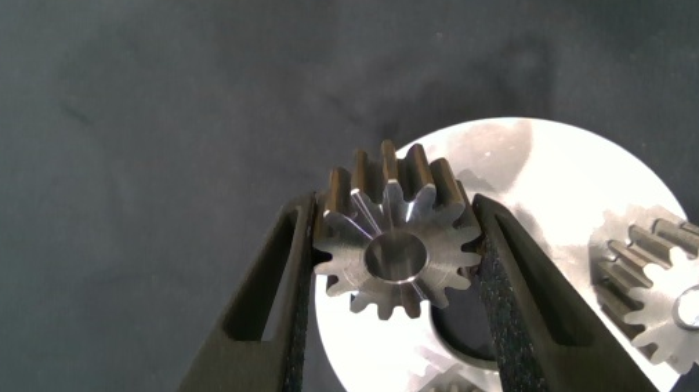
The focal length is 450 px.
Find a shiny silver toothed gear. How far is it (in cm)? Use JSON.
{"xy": [397, 227], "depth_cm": 10.7}
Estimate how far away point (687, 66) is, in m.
0.147
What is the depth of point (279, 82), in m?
0.166
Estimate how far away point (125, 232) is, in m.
0.187
